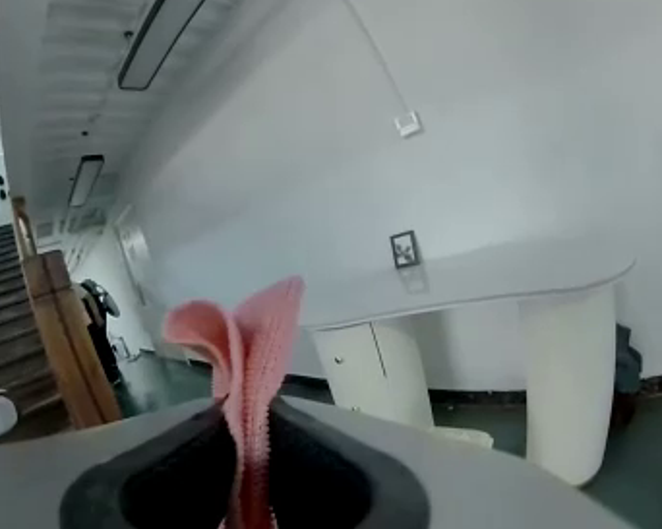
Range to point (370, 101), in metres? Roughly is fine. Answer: 1.25 metres.
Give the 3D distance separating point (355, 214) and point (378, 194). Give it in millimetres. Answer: 156 millimetres.
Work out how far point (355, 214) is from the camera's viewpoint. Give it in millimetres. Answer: 1453 millimetres.
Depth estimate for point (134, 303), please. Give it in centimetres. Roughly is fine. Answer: 357 centimetres.
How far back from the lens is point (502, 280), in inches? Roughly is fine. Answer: 45 inches.
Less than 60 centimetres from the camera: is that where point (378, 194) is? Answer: No.
